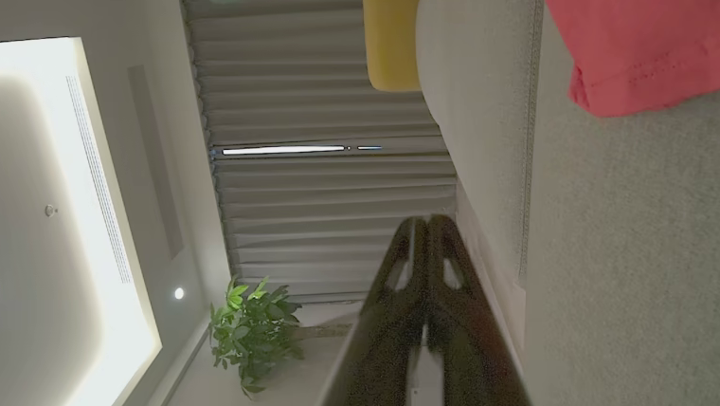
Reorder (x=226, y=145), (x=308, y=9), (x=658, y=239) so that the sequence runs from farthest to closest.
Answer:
(x=226, y=145), (x=308, y=9), (x=658, y=239)

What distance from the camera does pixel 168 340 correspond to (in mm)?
3829

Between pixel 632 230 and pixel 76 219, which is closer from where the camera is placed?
pixel 632 230

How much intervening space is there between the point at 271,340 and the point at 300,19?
2.39 meters

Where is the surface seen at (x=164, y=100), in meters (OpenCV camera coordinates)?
(-1.481, -0.790, 3.767)

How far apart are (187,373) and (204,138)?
1.79m

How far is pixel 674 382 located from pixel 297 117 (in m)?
3.77

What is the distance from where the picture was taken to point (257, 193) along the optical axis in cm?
409.2

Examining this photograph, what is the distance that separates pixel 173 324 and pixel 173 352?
0.21 metres

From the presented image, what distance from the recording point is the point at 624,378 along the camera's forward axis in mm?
214

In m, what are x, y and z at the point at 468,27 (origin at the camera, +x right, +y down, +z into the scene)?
(0.181, -0.295, 0.760)

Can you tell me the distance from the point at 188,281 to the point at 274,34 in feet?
7.03

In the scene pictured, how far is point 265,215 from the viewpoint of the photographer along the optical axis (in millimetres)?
4159

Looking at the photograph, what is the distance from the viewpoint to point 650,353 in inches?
7.50

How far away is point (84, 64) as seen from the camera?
2.80 m

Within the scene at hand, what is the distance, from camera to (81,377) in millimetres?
2722

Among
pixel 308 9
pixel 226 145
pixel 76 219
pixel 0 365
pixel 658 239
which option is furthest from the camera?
pixel 226 145

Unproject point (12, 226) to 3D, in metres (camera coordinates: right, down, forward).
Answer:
(-1.582, 0.105, 2.326)

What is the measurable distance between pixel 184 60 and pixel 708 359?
3943mm

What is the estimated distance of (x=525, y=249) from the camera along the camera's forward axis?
60.7 cm

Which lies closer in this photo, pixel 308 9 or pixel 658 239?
pixel 658 239

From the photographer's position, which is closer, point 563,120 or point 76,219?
point 563,120

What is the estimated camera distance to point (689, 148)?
0.523 feet
